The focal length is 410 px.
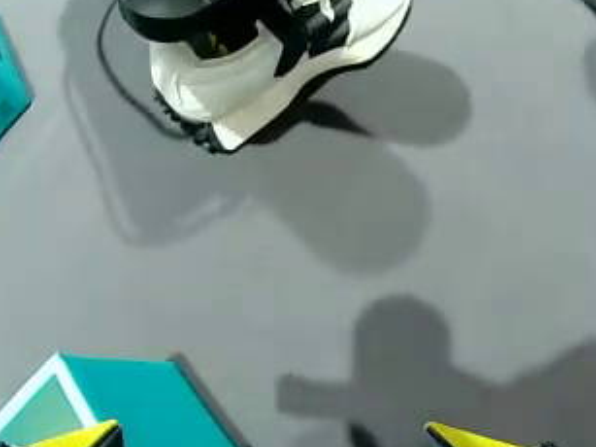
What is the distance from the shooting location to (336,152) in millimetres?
346

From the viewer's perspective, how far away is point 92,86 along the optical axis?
1.408 ft

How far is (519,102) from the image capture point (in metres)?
0.338

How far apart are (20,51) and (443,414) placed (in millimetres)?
728

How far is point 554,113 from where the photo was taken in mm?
329

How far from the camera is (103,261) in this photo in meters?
0.348

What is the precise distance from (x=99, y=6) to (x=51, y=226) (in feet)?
1.125

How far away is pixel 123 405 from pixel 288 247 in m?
0.175

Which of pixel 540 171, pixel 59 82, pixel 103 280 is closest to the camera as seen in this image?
pixel 540 171

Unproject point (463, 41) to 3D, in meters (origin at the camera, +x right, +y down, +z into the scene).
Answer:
(0.166, -0.191, 0.369)

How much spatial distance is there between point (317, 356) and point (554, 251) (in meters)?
0.212

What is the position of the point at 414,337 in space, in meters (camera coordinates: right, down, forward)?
(0.087, 0.082, 0.287)

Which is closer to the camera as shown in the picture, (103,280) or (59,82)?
(103,280)

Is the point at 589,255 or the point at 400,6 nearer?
the point at 589,255

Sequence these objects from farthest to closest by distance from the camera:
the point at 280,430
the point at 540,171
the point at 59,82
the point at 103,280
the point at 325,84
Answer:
the point at 59,82 → the point at 325,84 → the point at 103,280 → the point at 540,171 → the point at 280,430

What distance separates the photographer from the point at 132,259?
0.344 metres

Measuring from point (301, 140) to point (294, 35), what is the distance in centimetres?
10.1

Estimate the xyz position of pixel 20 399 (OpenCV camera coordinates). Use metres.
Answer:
(-0.155, 0.091, 0.174)

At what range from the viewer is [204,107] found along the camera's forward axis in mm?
310

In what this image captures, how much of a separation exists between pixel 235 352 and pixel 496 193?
24.7cm

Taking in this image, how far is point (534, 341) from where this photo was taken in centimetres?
27.0

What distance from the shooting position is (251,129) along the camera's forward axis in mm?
350
